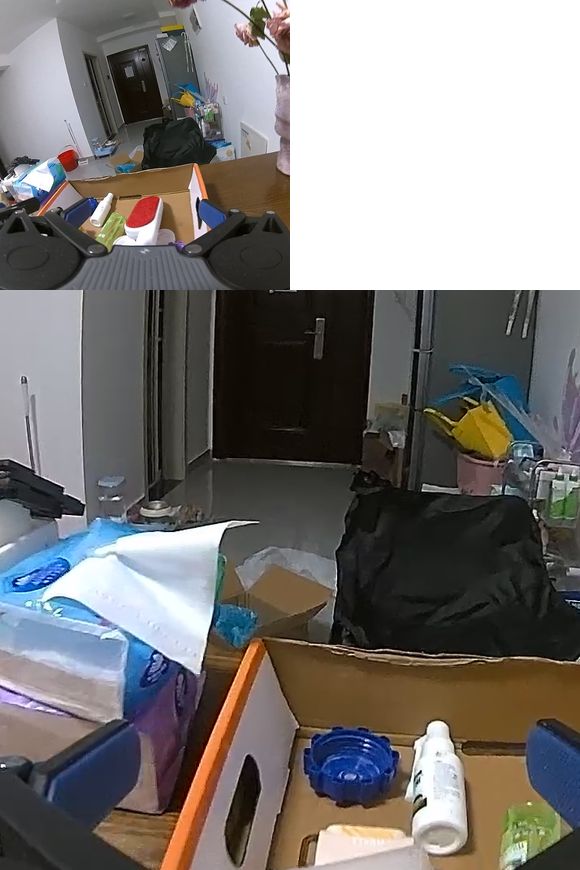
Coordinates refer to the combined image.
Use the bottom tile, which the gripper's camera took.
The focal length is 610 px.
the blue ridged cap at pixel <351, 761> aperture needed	2 in
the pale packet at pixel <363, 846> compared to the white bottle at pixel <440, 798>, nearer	The pale packet
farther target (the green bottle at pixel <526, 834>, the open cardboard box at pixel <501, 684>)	The open cardboard box
